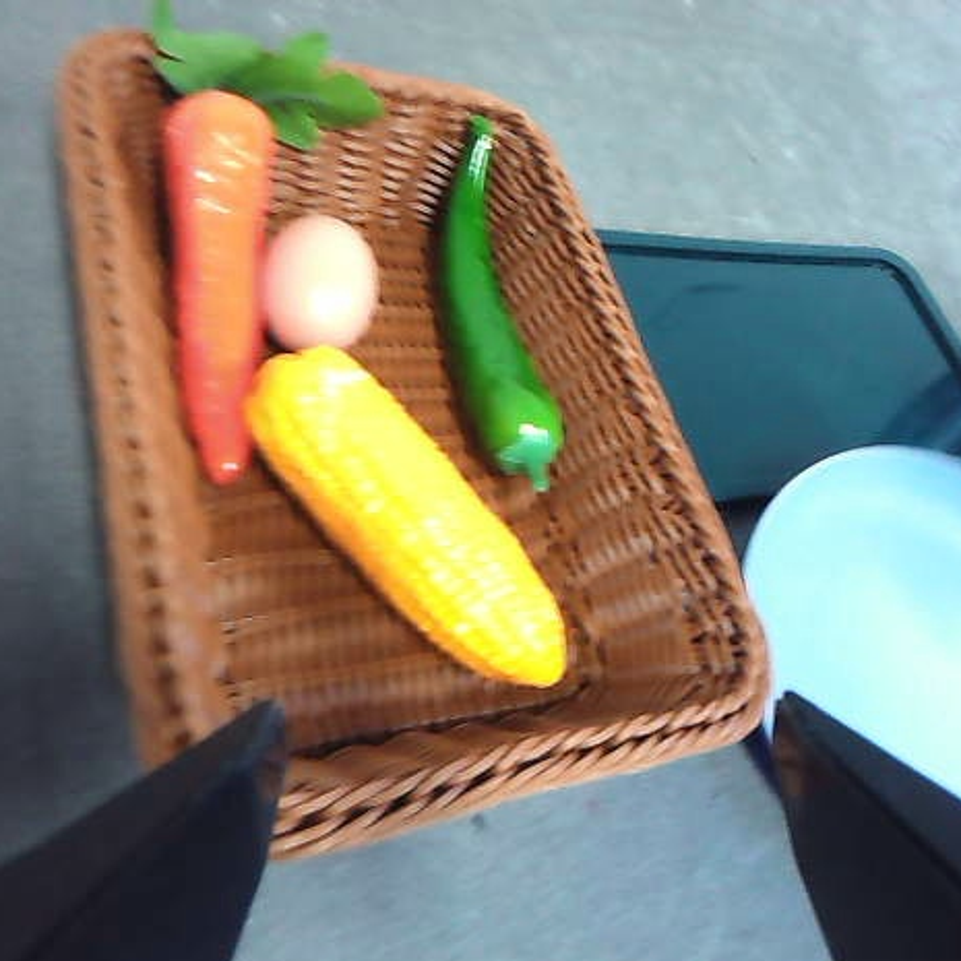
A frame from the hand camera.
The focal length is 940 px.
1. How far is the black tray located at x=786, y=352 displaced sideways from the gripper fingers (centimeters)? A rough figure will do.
right 14 centimeters
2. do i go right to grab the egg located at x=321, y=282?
nope
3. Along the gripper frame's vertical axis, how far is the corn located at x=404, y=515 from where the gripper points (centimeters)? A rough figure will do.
down 4 centimeters
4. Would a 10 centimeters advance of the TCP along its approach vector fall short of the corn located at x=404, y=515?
yep
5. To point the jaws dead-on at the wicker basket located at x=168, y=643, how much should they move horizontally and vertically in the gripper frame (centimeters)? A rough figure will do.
left 9 centimeters; down 5 centimeters
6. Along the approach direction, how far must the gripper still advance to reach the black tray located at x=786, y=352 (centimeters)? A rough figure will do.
40 centimeters
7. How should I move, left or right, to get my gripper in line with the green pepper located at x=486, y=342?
left
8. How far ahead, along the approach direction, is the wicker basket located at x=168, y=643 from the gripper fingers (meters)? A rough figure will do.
0.10 meters
